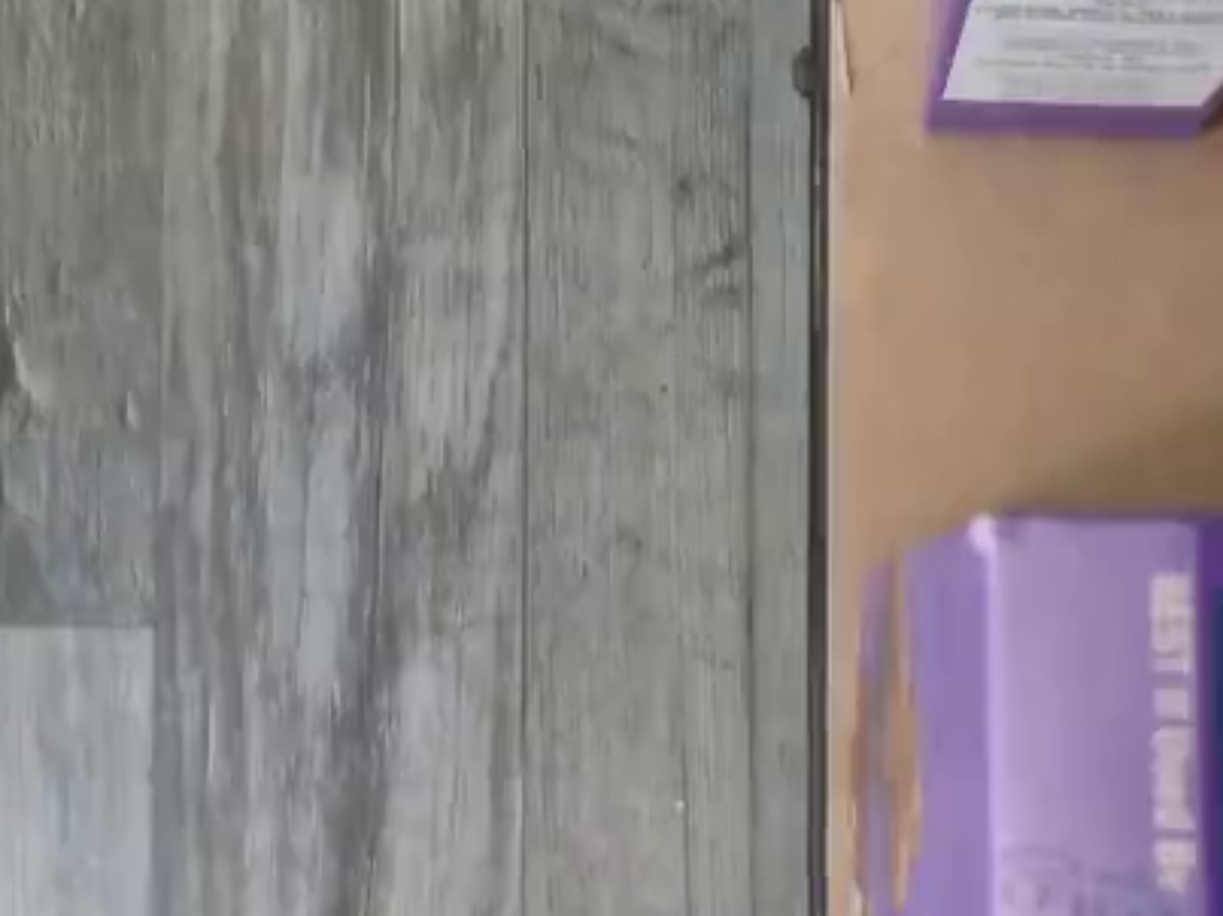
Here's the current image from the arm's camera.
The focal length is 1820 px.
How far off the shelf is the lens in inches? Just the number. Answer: 12.3
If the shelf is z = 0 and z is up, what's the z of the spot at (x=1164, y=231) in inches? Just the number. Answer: 0.0
